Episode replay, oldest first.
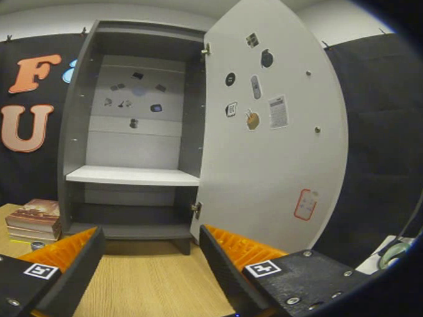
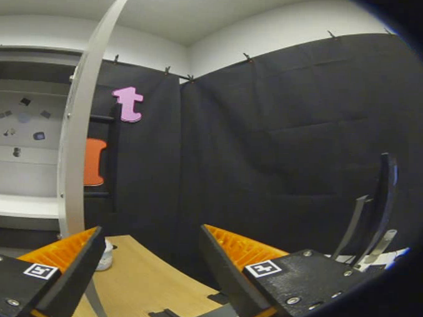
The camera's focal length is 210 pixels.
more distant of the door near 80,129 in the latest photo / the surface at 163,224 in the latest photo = surface at 163,224 in the latest photo
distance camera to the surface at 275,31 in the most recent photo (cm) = 125.3
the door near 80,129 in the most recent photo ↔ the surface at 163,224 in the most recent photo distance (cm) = 110.6
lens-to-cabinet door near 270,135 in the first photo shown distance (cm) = 30.3
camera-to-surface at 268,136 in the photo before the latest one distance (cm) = 30.6
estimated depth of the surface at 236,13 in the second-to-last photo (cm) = 36.3
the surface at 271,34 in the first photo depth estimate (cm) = 27.5
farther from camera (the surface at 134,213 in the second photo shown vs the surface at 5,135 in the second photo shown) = surface at 134,213 in the second photo shown
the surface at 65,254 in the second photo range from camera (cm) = 7.9
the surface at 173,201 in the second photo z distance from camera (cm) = 116.5
